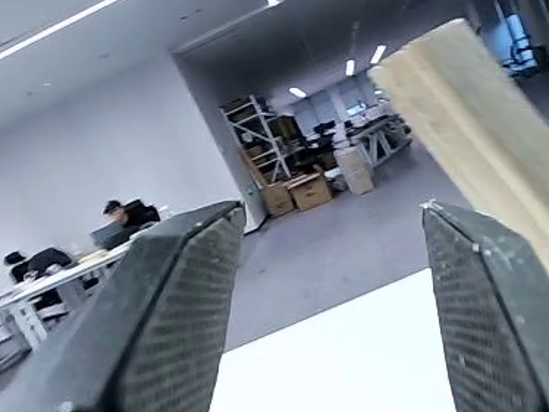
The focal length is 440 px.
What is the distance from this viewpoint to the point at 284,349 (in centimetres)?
53.8

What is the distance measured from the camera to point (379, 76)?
0.506 feet

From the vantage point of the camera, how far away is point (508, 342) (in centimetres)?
5.7

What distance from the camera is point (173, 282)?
0.08 metres

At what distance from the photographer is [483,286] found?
0.210 ft

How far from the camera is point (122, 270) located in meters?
0.08

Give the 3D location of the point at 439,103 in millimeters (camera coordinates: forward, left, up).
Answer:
(134, -52, 33)

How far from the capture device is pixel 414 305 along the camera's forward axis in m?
0.48

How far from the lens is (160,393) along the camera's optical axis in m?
0.08

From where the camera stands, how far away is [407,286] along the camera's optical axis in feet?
1.75

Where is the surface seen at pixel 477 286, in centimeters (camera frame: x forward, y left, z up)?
(6.6, -3.2, -1.3)

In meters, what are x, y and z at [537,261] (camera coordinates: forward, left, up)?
(0.065, -0.041, -0.009)
